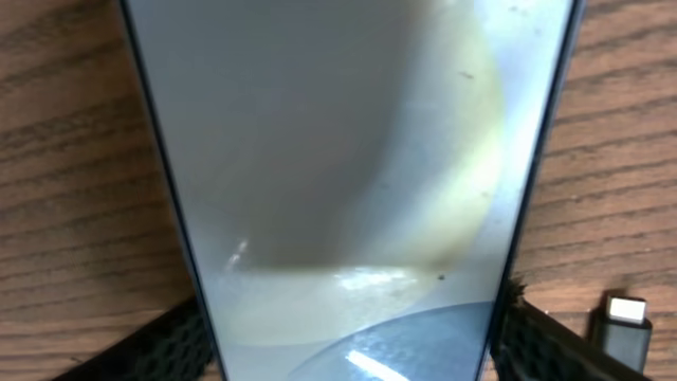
[INFO] camera depth of the spot at (516, 197) (cm): 7.7
[INFO] estimated depth of the spot at (560, 237) (cm): 8.7
[INFO] the spot at (134, 147) depth (from camera) (cm): 7.3
[INFO] the spot at (660, 229) camera depth (cm): 8.6
[INFO] the spot at (55, 57) camera distance (cm): 6.5
[INFO] depth at the spot at (328, 178) (cm): 7.3
[INFO] camera-to-spot at (102, 68) distance (cm): 6.6
